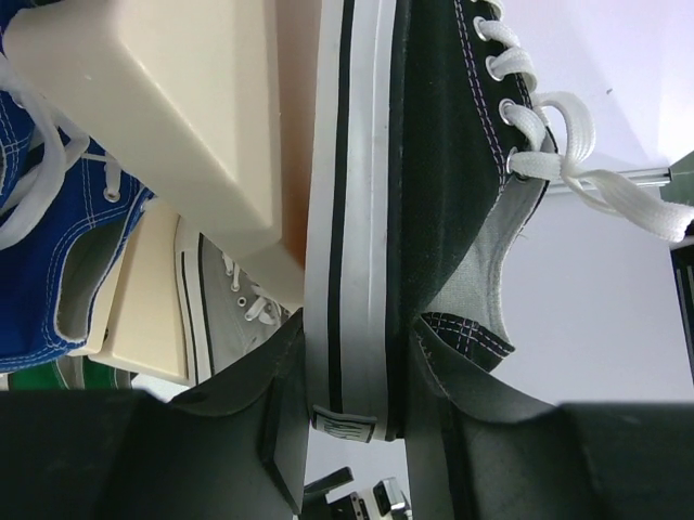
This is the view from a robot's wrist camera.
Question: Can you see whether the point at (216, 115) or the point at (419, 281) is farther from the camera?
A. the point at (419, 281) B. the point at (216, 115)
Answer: A. the point at (419, 281)

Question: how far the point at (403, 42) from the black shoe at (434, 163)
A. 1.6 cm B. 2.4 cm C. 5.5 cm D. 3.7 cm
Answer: D. 3.7 cm

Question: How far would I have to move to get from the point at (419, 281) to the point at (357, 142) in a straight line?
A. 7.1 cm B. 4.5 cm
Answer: B. 4.5 cm

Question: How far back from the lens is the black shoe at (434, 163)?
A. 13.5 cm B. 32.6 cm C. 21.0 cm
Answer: A. 13.5 cm

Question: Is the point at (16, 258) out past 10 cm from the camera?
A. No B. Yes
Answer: B. Yes

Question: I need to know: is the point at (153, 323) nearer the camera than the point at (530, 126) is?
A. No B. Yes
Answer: A. No

